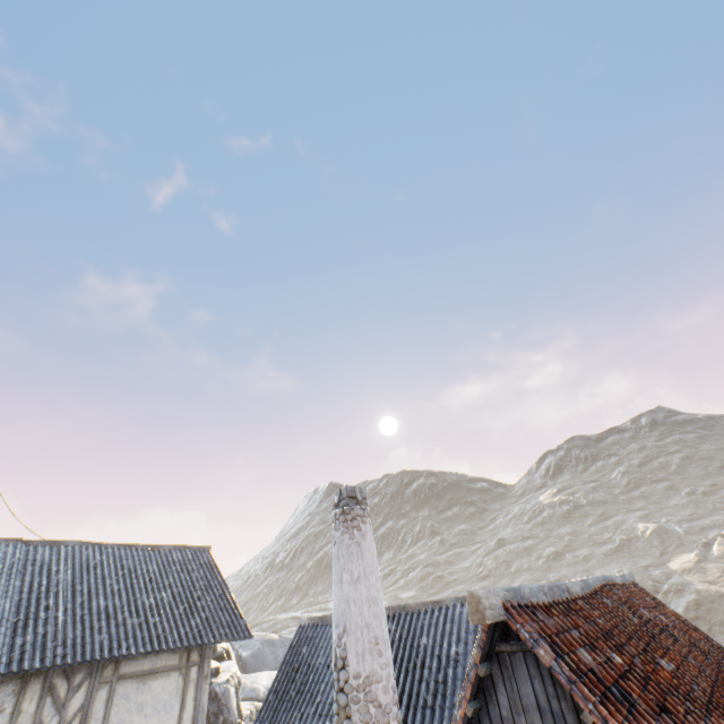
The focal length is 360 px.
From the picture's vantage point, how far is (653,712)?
4121 millimetres

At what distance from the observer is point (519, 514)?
3046 inches

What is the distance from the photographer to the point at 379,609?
6000 millimetres

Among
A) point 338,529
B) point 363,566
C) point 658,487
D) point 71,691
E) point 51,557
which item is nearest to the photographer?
point 363,566

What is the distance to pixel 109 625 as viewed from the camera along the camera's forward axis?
9336 millimetres

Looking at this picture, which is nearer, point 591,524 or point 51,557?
point 51,557

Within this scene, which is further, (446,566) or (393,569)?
(393,569)

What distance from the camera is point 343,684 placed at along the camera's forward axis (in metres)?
5.41

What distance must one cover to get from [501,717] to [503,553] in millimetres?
66087

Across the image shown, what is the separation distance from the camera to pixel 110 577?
35.9 feet

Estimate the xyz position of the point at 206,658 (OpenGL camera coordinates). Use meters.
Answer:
(-4.48, -8.56, -10.43)

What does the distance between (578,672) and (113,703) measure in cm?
1069

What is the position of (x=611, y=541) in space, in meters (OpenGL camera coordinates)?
(36.35, -26.13, -52.75)

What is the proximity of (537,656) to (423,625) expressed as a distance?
4306 mm

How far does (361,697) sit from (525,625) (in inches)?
110

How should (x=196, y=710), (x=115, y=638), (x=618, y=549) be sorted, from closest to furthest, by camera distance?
(x=115, y=638) → (x=196, y=710) → (x=618, y=549)

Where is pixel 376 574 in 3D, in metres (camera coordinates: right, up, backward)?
(0.25, -3.71, -6.33)

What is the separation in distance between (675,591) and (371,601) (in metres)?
46.0

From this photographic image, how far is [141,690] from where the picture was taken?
29.9ft

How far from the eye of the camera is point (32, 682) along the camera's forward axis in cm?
793

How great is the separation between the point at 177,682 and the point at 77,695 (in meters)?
2.29

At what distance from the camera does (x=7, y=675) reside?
7730 millimetres

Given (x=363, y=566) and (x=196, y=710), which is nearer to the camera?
(x=363, y=566)
